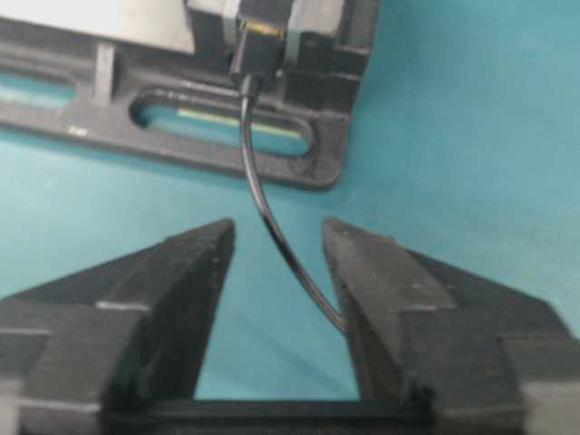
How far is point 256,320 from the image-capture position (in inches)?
8.46

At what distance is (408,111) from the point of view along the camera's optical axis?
259 millimetres

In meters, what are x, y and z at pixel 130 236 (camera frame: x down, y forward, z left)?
(0.005, 0.225, 0.059)

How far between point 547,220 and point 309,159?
100 millimetres

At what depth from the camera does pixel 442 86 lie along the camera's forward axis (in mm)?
266

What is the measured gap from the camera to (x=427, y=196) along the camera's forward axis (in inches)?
9.50

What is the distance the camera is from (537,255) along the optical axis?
9.18 inches

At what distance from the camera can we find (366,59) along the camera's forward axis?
0.700 feet

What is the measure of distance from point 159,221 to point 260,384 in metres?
0.073

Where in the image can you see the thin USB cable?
[273, 231]

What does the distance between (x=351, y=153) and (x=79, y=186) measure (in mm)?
111

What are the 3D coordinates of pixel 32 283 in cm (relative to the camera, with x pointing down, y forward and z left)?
(2.1, 21.4, 9.2)

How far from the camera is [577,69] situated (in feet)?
0.901

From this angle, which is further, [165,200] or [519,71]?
[519,71]

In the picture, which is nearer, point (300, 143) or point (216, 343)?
point (216, 343)

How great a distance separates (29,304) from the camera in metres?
0.087

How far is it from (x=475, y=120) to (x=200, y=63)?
0.121m
